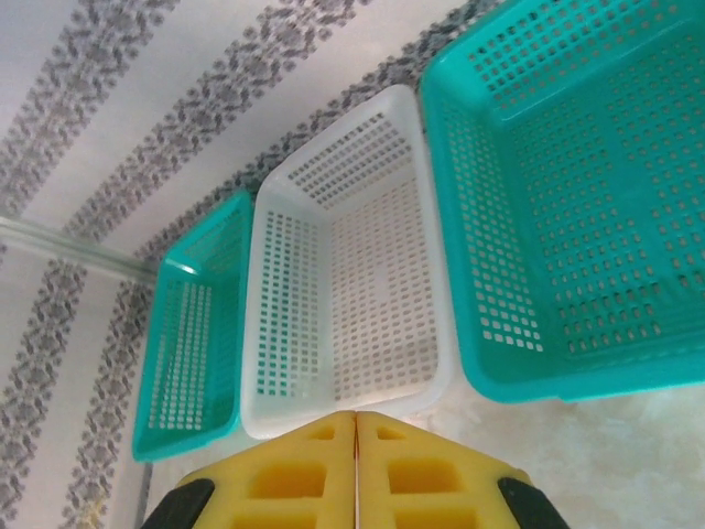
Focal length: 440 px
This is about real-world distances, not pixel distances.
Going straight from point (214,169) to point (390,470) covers 67.2 centimeters.
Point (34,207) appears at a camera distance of 74.5 centimeters.
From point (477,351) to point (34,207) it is 79.4 centimeters.
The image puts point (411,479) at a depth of 7.2 centimeters.
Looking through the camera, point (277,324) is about 51.9 centimeters away.
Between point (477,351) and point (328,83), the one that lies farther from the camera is point (328,83).
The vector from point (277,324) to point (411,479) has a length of 45.9 centimeters.
